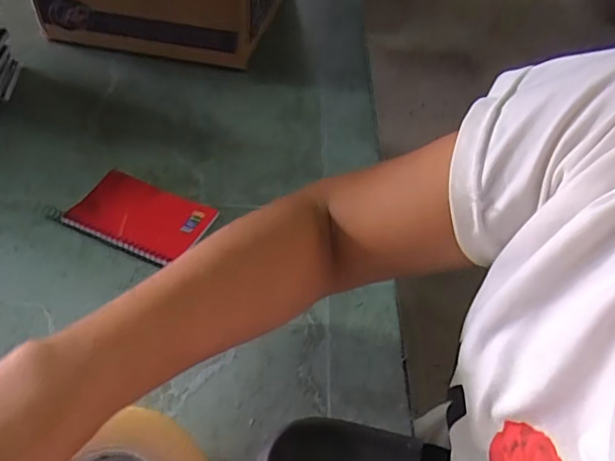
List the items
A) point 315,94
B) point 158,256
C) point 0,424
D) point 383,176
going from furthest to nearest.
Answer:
1. point 315,94
2. point 158,256
3. point 383,176
4. point 0,424

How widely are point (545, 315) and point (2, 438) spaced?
229mm

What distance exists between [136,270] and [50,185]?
0.522 ft

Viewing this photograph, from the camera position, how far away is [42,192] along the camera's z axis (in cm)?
54.6

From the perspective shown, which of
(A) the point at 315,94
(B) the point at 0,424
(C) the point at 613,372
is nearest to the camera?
(B) the point at 0,424

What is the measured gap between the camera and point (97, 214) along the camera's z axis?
0.52 m

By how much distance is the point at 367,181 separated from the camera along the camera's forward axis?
33.9 cm

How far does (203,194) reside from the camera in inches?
21.75

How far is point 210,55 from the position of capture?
68.3 centimetres

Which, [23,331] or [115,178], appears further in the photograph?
[115,178]

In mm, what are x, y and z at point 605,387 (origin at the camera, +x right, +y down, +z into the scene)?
(127, 67, 229)

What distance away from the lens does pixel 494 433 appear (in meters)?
0.26

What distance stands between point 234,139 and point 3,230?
251mm

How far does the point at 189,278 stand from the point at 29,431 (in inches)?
3.87

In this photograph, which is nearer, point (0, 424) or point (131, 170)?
point (0, 424)

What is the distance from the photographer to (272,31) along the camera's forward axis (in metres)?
0.74

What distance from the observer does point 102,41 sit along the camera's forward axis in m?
0.71

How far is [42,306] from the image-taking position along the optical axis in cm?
45.7

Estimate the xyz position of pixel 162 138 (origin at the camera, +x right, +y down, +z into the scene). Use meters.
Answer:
(-0.163, -0.103, 0.601)

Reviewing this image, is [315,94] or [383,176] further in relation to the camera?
[315,94]

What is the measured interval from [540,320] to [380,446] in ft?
0.55

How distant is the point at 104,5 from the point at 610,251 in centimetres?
65.0

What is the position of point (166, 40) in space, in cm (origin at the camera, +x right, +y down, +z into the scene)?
(-18.2, -24.6, 69.2)
